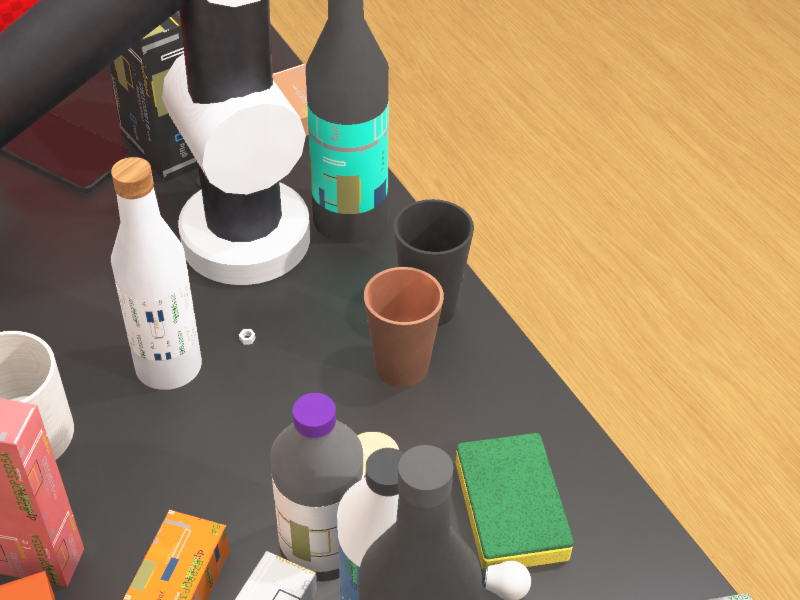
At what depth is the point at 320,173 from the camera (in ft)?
3.805

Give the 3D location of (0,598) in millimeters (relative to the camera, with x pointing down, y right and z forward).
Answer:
(222, -297, 901)

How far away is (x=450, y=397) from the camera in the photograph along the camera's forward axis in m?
1.079

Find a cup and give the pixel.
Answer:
(403, 340)

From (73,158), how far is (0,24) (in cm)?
21.4

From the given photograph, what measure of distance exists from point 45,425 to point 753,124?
2221mm

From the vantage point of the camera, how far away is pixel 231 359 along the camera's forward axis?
43.54 inches

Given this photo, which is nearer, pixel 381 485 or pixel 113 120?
pixel 381 485

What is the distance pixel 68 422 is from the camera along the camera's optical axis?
3.378ft

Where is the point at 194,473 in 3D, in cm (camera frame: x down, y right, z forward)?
(14.6, -17.3, 101.9)

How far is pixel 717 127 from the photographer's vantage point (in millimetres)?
2831

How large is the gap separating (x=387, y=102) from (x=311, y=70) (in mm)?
80

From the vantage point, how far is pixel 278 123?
1058 mm

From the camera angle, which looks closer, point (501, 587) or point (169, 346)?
point (501, 587)

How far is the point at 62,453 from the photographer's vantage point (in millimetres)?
1031

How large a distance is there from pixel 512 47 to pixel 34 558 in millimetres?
2345

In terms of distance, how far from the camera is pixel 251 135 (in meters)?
1.053

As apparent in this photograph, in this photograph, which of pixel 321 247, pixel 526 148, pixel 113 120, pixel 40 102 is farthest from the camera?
pixel 526 148
